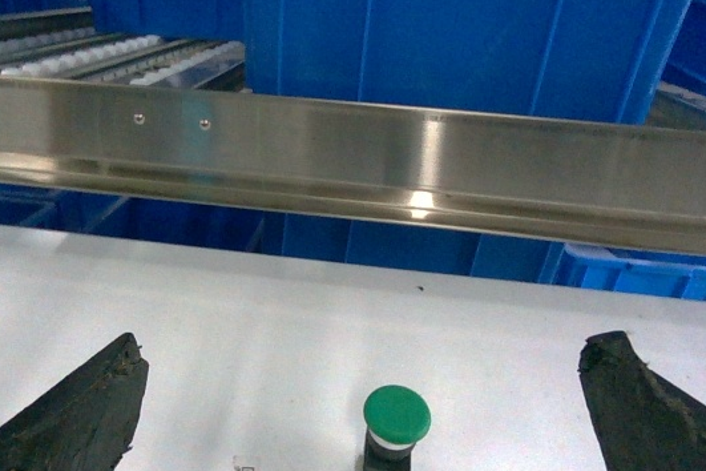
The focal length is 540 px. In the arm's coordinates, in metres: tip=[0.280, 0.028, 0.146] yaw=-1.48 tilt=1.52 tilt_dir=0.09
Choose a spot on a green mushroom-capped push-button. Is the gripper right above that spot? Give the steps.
Green mushroom-capped push-button: at (395, 415)
Spot straight below the gripper: below the picture
Offset right in the picture ≈ 0.037 m
Offset up in the picture ≈ 0.120 m
Picture right, in the arm's axes = (cos(yaw), sin(yaw)) = (cos(-1.48), sin(-1.48)) = (0.091, -0.996)
Picture up, in the arm's axes = (-sin(yaw), cos(yaw)) = (0.996, 0.091)
Move = offset right * picture right + offset up * picture up = 0.037 * (0.091, -0.996) + 0.120 * (0.996, 0.091) = (0.123, -0.026) m
Goal = tip + move = (0.280, 0.028) + (0.123, -0.026) = (0.403, 0.002) m
Distance to move = sqrt(0.123^2 + (-0.026)^2) = 0.126 m
Lined up (within 0.02 m)? 0.126 >= 0.02, so no
